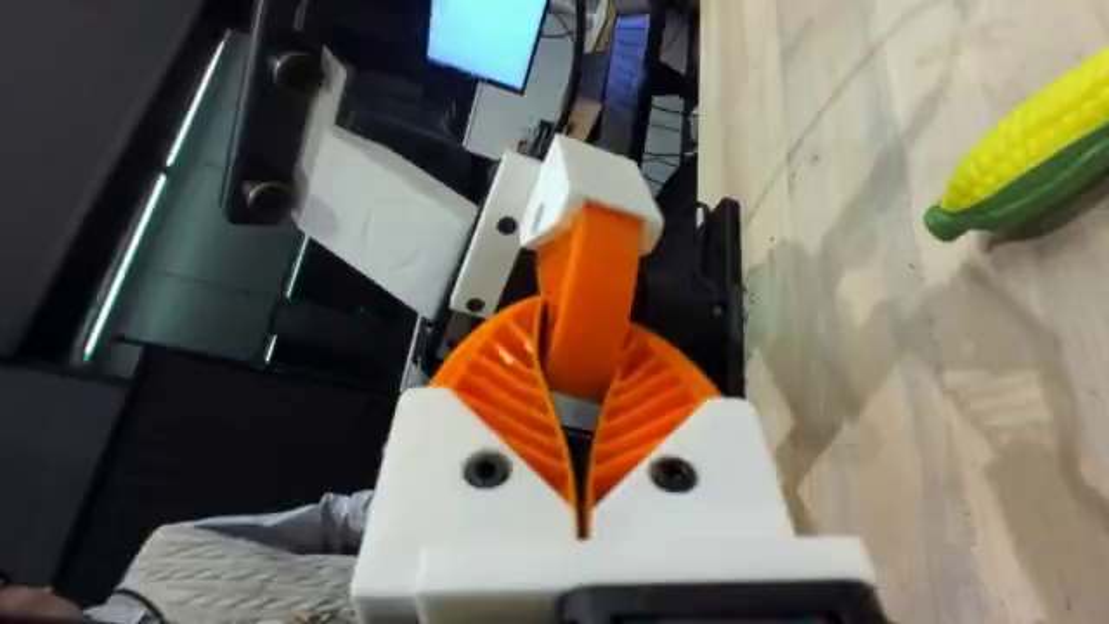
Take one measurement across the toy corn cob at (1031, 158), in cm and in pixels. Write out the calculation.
Real size ≈ 3.2 cm
Endpoints: (1005, 120), (1061, 202)
Apparent size = sqrt((1061 - 1005)^2 + (202 - 120)^2) = 99 px
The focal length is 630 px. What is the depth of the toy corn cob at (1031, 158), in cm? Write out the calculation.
Depth = focal length * real size / apparent size = 630 * 3.2 / 99 = 20.4 cm
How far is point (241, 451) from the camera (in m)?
1.703
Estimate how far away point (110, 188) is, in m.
2.197
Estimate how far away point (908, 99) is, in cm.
31.9
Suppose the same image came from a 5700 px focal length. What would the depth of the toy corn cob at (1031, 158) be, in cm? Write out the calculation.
Depth = focal length * real size / apparent size = 5700 * 3.2 / 99 = 184.2 cm
